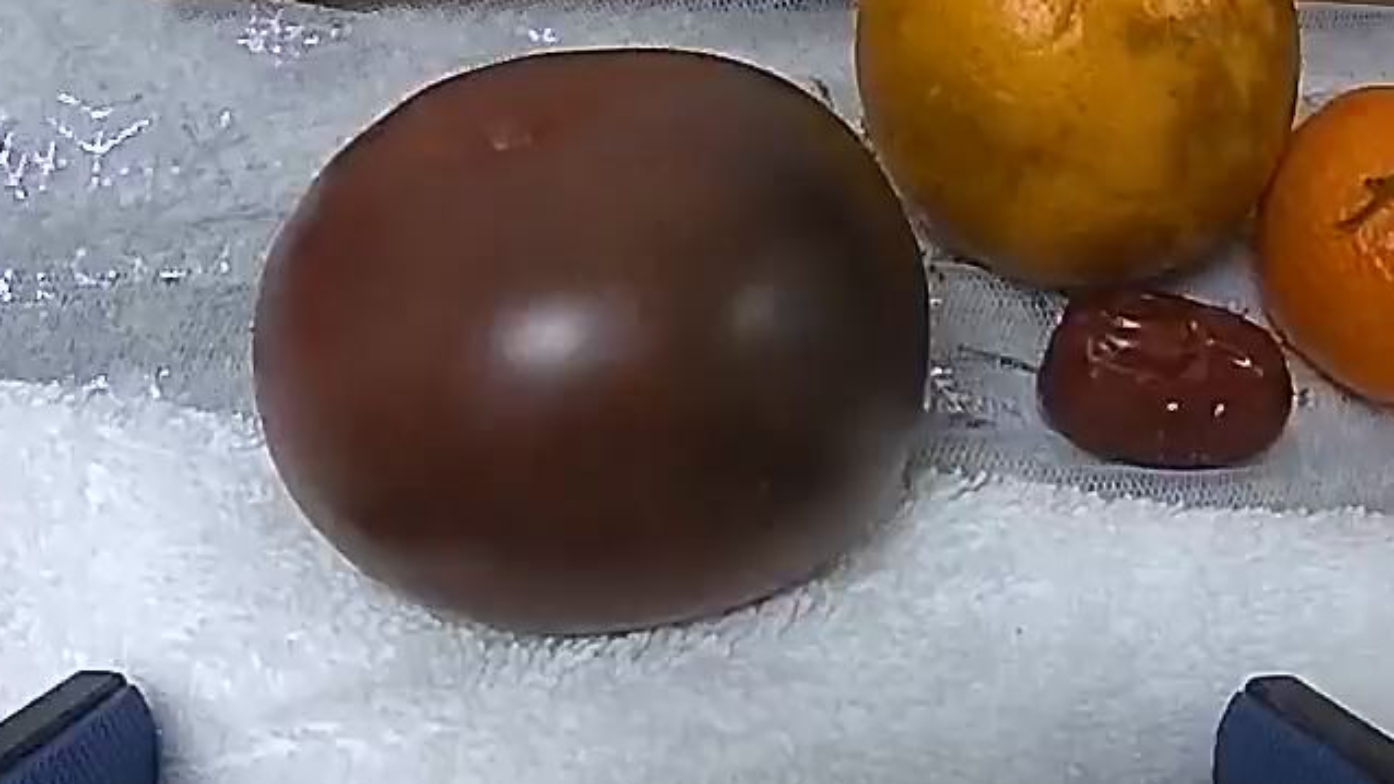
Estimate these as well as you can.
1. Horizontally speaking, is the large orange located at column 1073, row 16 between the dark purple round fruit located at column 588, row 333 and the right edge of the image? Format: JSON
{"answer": "yes"}
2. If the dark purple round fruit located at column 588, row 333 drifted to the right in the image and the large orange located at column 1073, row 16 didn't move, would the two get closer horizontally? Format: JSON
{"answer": "yes"}
